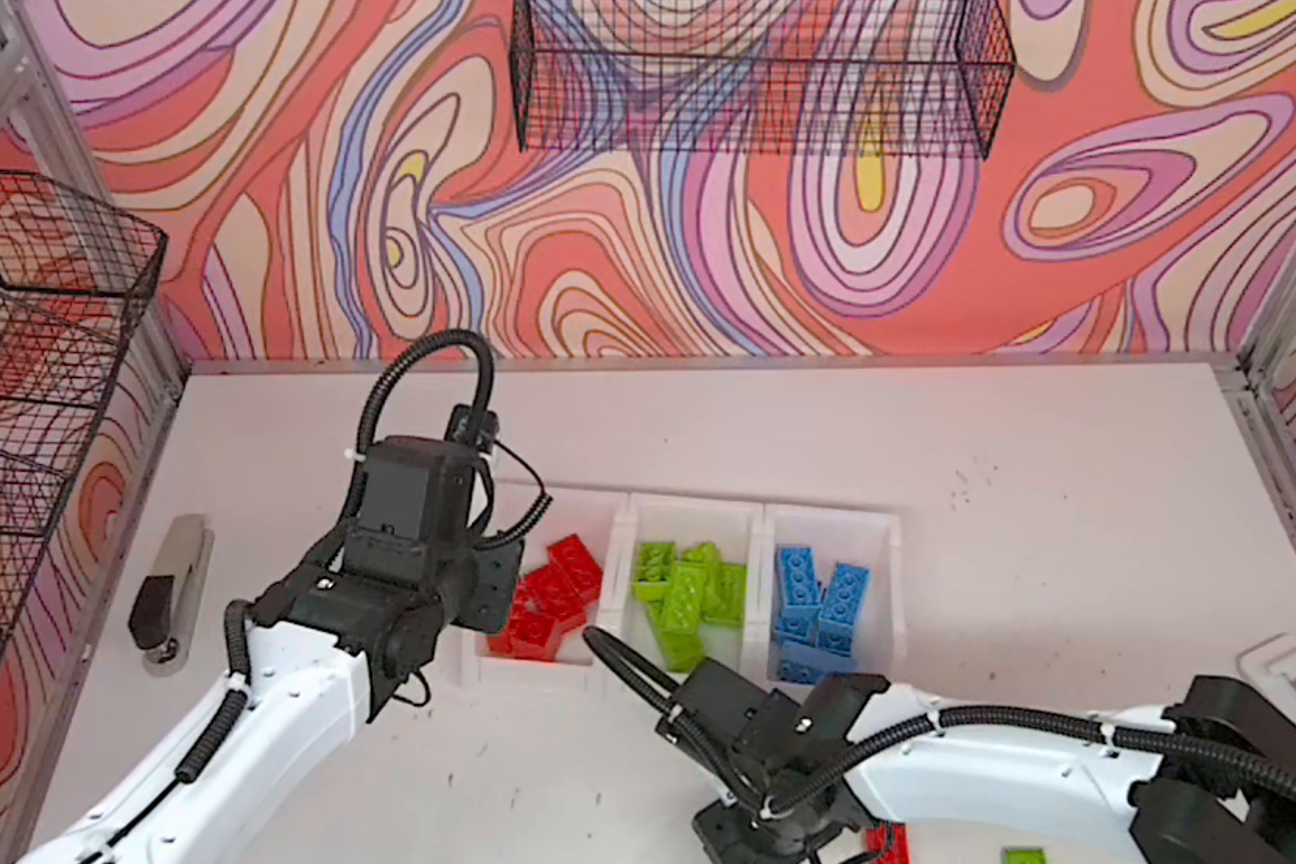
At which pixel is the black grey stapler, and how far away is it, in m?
(169, 595), 0.997 m
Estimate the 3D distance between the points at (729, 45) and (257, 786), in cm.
76.2
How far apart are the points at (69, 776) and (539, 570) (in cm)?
42.3
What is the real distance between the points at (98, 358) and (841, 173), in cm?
68.3
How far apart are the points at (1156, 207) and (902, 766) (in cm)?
78.2
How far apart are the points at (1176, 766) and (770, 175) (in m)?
0.751
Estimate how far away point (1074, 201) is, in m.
1.138
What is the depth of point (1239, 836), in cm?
47.8
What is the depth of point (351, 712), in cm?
57.5
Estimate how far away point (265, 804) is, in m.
0.524
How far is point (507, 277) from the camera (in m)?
1.207
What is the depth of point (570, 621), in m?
0.999
